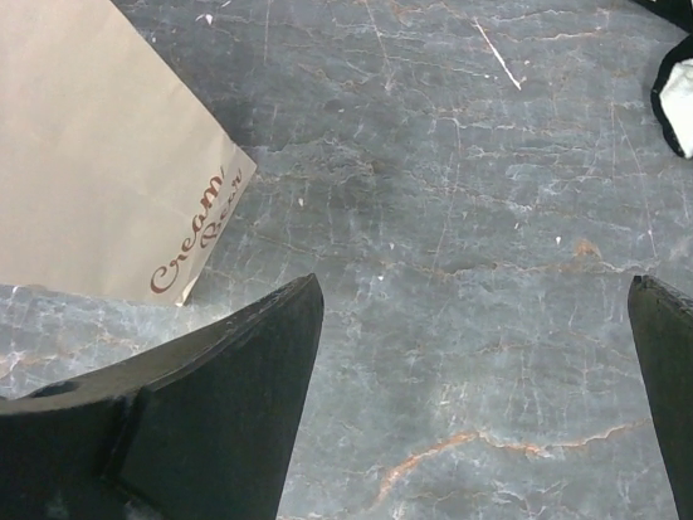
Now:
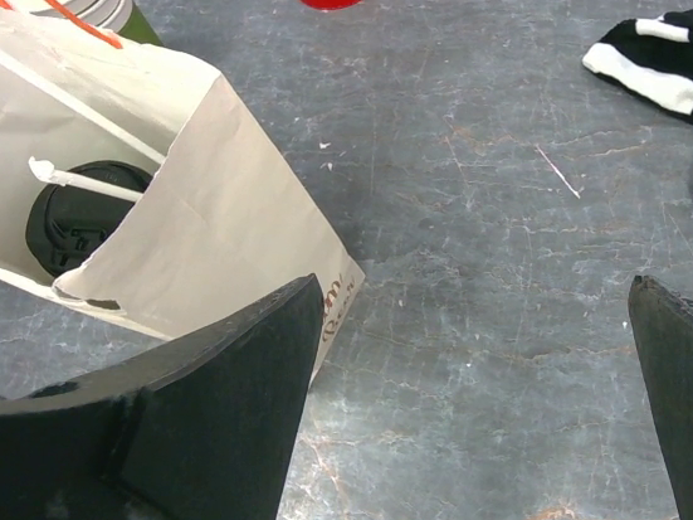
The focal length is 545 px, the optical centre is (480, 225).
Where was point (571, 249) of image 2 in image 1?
[506, 151]
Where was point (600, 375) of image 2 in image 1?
[527, 294]
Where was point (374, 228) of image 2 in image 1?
[268, 106]
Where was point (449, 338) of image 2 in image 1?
[359, 246]
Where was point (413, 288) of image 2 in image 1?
[316, 185]
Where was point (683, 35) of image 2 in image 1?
out of view
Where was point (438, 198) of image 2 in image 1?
[350, 74]
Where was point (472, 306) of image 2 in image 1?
[387, 210]
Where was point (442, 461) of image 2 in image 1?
[346, 383]
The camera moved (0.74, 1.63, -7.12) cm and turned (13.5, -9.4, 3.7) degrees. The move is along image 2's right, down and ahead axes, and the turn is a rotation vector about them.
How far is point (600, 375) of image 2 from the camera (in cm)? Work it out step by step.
Same point in image 1: (527, 294)
Lens distortion: small
With the camera's turn undone = (527, 294) rotated by (-13.5, 9.4, -3.7) degrees = (635, 429)
Parallax in y = 429 - 375 = 54 px
Pixels from centre = 429 - 225 = 204 px
Depth = (focal length * move down - pixels from centre * move ahead) / parallax = (545 * 1.63 - 204 * (-7.12)) / 54 = (888.35 - (-1452.48)) / 54 = 2340.83 / 54 = 43.3 cm
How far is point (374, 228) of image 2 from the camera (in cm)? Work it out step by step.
Same point in image 1: (268, 106)
Lens distortion: small
With the camera's turn undone = (268, 106) rotated by (-13.5, 9.4, -3.7) degrees = (366, 249)
Parallax in y = 249 - 228 = 21 px
Pixels from centre = 249 - 225 = 24 px
Depth = (focal length * move down - pixels from centre * move ahead) / parallax = (545 * 1.63 - 24 * (-7.12)) / 21 = (888.35 - (-170.88)) / 21 = 1059.23 / 21 = 50.4 cm
